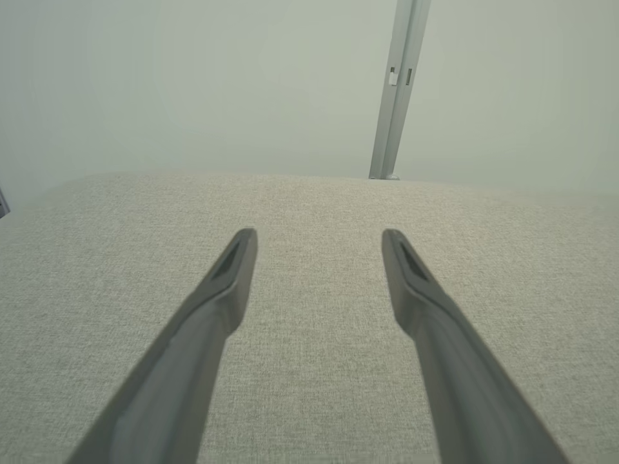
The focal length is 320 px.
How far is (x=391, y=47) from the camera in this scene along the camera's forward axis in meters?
0.661

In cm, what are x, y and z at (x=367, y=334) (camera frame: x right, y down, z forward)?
(4.4, 7.7, 23.8)

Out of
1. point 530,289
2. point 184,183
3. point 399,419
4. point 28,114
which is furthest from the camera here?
point 28,114

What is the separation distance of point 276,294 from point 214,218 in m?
0.140

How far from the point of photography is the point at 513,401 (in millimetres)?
57

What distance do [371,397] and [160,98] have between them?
0.746 meters

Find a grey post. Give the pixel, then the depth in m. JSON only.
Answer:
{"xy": [397, 90], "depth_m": 0.716}

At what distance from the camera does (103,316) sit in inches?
9.36

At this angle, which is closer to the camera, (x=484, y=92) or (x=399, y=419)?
(x=399, y=419)

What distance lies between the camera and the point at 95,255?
0.294m

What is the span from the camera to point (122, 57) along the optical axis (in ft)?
2.124

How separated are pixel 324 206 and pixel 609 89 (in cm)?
85.4

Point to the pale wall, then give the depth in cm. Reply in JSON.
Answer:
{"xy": [186, 83], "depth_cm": 68.3}

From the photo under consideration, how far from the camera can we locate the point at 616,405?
8.03 inches

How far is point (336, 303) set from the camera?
0.259 meters

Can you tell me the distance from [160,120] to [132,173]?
0.313 meters

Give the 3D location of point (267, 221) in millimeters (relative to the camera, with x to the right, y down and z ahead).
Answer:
(-46, -12, 352)

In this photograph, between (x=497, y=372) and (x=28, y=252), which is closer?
(x=497, y=372)

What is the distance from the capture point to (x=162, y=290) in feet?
0.857
